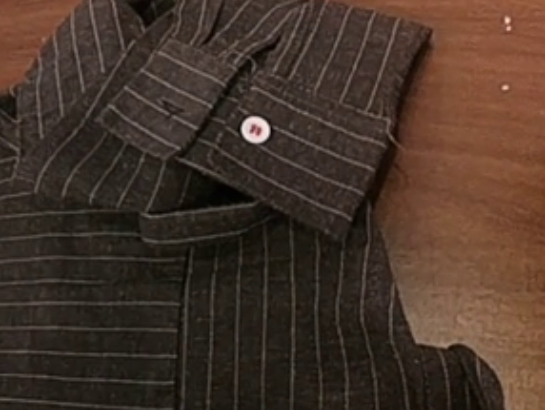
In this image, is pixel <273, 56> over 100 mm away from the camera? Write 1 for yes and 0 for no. 1
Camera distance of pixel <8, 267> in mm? 300 mm
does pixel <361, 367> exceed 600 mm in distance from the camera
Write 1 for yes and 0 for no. 0
